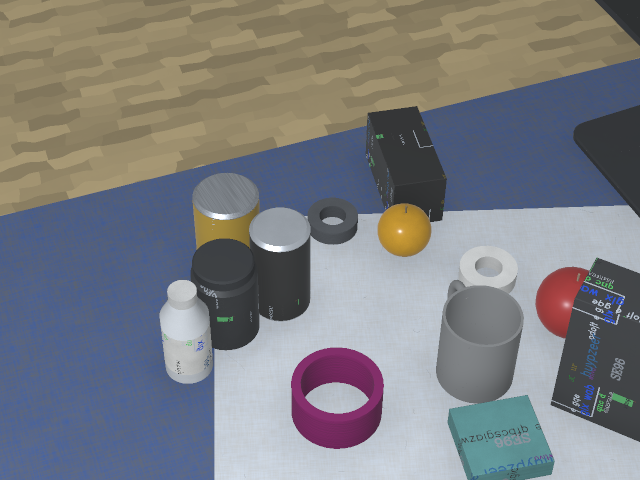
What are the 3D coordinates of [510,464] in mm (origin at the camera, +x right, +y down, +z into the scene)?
(191, 225, 1323)

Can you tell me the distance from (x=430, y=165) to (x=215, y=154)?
4.240 feet

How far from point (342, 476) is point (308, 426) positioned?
0.201 feet

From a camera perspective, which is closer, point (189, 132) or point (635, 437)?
point (635, 437)

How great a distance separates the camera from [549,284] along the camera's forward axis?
1.438 m

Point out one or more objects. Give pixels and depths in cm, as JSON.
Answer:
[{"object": "can", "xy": [282, 262], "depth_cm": 140.7}, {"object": "box", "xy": [405, 161], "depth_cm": 156.1}]

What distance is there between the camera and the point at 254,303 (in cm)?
141.9

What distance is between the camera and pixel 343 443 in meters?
1.358

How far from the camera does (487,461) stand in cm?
132.5

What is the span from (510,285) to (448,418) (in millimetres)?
201

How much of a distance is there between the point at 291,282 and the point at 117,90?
63.26 inches

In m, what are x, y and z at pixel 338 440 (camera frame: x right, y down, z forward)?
(0.019, 0.205, 1.354)

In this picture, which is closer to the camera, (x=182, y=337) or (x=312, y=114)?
(x=182, y=337)

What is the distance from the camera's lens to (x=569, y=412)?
1.398 metres

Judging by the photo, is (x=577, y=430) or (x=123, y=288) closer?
(x=577, y=430)

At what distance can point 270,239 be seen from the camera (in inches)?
55.16

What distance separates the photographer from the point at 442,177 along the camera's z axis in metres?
1.543

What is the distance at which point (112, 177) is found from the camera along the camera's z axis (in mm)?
2746
